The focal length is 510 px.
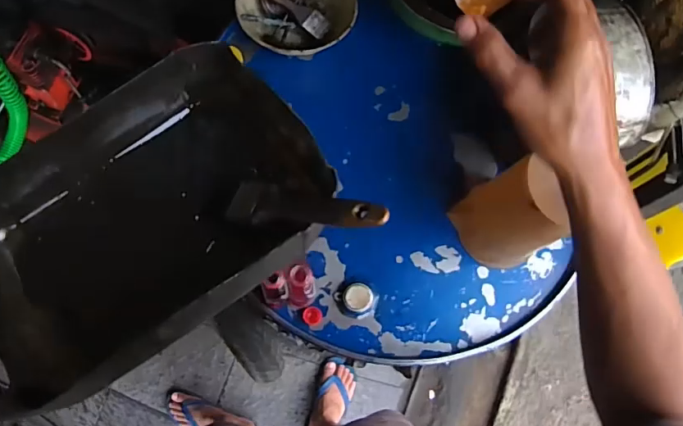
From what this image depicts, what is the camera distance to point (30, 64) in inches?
36.61

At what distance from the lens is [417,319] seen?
591 mm

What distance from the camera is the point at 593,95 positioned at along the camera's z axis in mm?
277

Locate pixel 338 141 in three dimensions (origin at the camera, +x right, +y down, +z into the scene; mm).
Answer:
(-4, -91, 640)

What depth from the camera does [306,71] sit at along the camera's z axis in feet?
2.144

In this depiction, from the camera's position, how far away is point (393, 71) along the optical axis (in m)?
0.674

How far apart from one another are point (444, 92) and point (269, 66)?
0.794 feet

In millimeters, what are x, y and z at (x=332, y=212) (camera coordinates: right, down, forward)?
(-6, -1, 334)

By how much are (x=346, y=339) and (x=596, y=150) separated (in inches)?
14.67

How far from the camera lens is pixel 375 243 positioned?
60.7 cm

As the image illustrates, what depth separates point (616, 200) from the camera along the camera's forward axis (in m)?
0.288

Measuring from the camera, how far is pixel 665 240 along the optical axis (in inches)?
36.44

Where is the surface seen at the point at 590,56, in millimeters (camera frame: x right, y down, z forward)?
(156, -88, 273)

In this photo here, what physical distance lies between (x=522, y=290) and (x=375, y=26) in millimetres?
420

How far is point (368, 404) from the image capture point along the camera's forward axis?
53.03 inches
